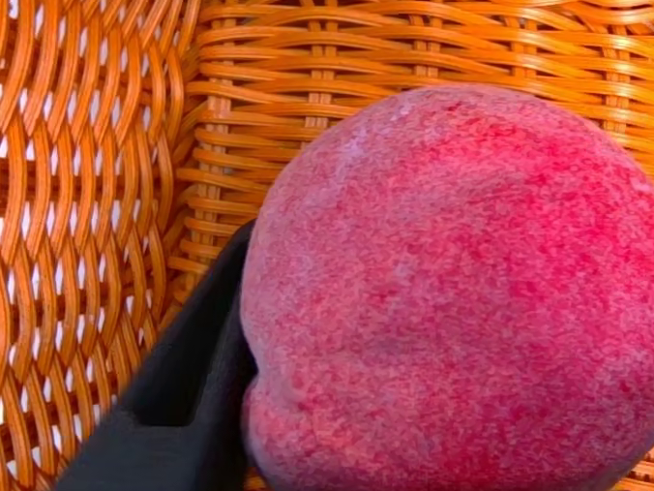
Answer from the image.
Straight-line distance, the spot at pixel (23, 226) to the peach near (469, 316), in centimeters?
9.7 cm
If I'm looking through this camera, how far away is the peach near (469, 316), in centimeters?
7.2 cm
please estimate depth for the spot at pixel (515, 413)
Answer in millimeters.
72 mm
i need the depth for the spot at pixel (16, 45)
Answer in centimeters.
12.4 cm
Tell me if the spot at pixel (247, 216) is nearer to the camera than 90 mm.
no
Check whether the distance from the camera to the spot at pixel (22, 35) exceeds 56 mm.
yes
